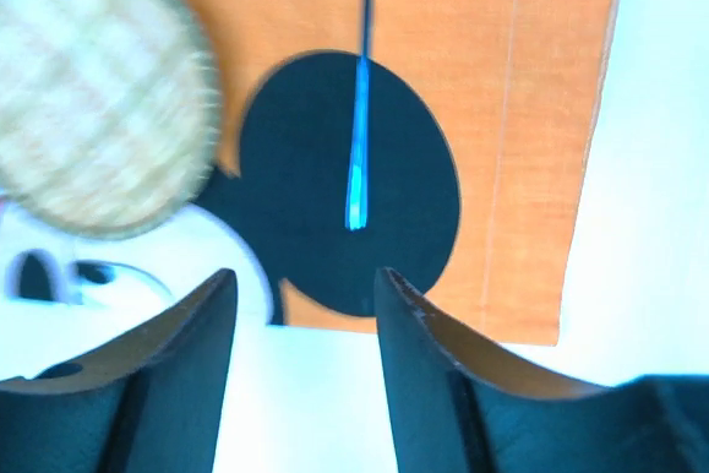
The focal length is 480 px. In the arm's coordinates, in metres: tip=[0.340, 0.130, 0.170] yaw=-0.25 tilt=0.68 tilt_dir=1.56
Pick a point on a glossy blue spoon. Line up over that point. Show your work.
Glossy blue spoon: at (356, 207)
Going straight down, the gripper lands at: (354, 192)
Error right in the image ~ 0.002 m
Error up in the image ~ -0.010 m
Image right, in the arm's axes = (cos(yaw), sin(yaw)) = (cos(-0.25), sin(-0.25)) = (0.969, -0.247)
Image up, in the arm's axes = (-sin(yaw), cos(yaw)) = (0.247, 0.969)
Move = error right * image right + error up * image up = 0.002 * (0.969, -0.247) + (-0.010) * (0.247, 0.969) = (-0.001, -0.010) m
Goal = tip + move = (0.340, 0.130) + (-0.001, -0.010) = (0.339, 0.120) m
Distance to move = sqrt((-0.001)**2 + (-0.010)**2) = 0.010 m
Lined up to begin with (within 0.02 m)? 0.010 < 0.02, so yes
